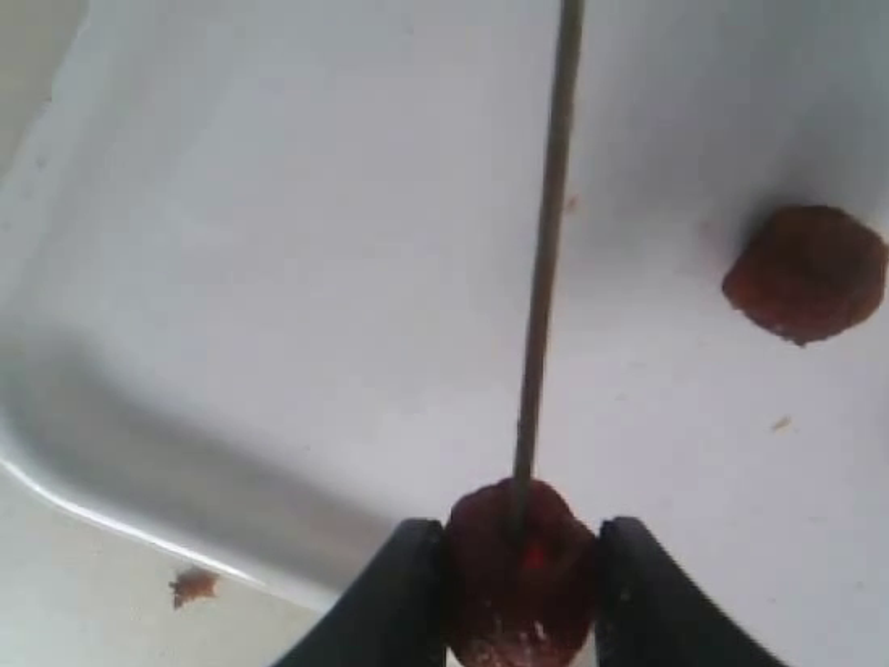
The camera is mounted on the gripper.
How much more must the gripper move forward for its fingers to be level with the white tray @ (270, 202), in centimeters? 3.2cm
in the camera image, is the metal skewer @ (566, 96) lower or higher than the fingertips Higher
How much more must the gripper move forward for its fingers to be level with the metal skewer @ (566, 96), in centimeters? 3.9cm
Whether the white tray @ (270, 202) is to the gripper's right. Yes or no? No
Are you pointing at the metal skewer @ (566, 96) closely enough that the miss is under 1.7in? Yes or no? No
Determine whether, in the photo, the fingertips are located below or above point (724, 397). Below
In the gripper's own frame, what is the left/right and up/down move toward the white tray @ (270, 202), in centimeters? 4.1cm to the left, 5.1cm up
